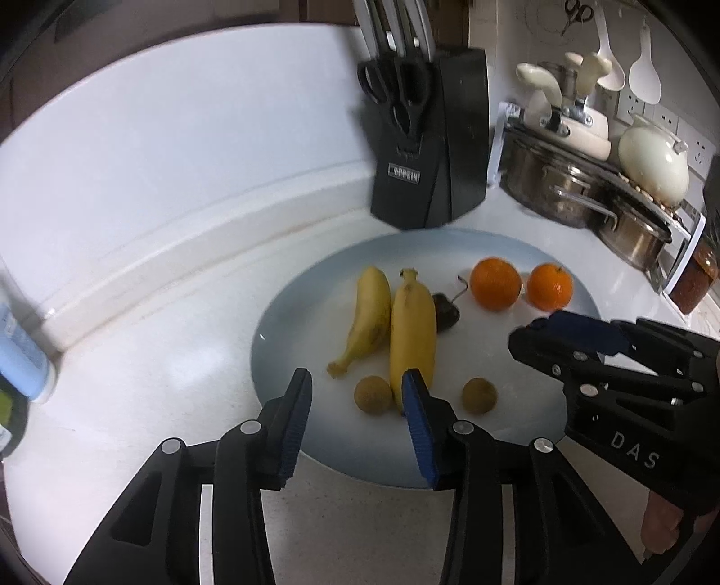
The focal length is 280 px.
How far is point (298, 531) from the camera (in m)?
0.11
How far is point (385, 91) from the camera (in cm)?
20.6
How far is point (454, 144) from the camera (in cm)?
23.9
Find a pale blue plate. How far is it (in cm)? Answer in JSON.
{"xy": [303, 327], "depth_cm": 20.3}
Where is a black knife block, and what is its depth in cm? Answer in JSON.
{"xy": [426, 187], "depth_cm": 26.7}
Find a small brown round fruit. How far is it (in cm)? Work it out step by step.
Position in the image: (373, 394)
Edges: (354, 395), (392, 395)
Span in the image = 392 - 354 = 38 px
True span ≈ 2.2 cm
Distance = focal length × true span / span in the image = 280 × 2.2 / 38 = 16.2 cm
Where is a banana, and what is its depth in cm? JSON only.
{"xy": [413, 326], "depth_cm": 17.2}
